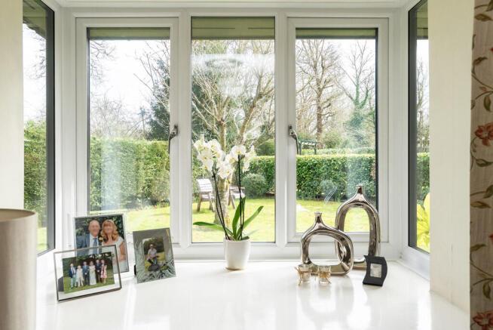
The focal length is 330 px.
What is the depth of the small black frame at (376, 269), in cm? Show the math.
Endpoints: (375, 255), (375, 286)
True size ~ 12.8 cm
Size in pixels = 286 - 255 = 31 px
Depth = focal length * true size / size in pixels = 330 * 12.8 / 31 = 136.3 cm
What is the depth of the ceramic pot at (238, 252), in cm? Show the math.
Endpoints: (237, 240), (237, 270)
True size ~ 14.5 cm
Size in pixels = 270 - 240 = 30 px
Depth = focal length * true size / size in pixels = 330 * 14.5 / 30 = 159.5 cm
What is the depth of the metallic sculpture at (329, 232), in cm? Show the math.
Endpoints: (316, 211), (316, 274)
True size ~ 28.8 cm
Size in pixels = 274 - 211 = 63 px
Depth = focal length * true size / size in pixels = 330 * 28.8 / 63 = 150.9 cm
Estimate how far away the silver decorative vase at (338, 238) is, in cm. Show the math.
Endpoints: (316, 211), (316, 274)
True size ~ 28.8 cm
Size in pixels = 274 - 211 = 63 px
Depth = focal length * true size / size in pixels = 330 * 28.8 / 63 = 150.9 cm
